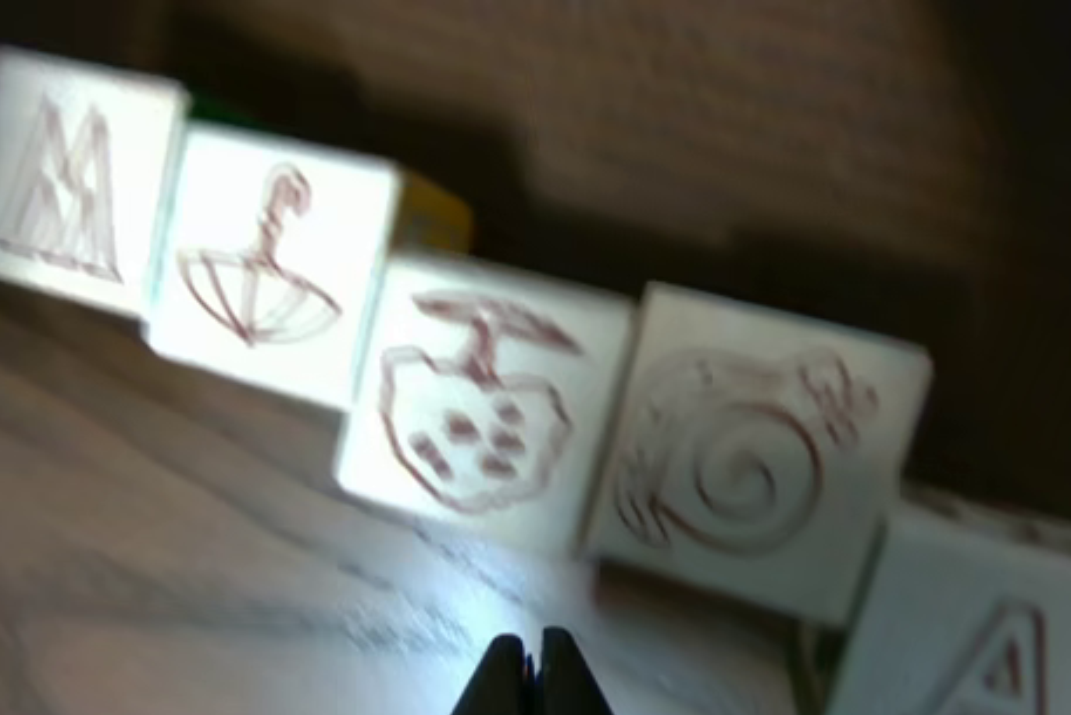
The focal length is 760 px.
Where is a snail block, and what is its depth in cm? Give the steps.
Position in the image: (776, 397)
Edge pixels: (723, 592), (793, 315)
Size in the image = sqrt((793 - 723)**2 + (592 - 315)**2) = 286 px
Physical size ~ 3.0 cm
Depth = focal length * physical size / size in the image = 760 * 3.0 / 286 = 8.0 cm
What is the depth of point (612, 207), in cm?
11.1
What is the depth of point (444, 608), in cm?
12.3
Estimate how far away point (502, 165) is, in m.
0.11
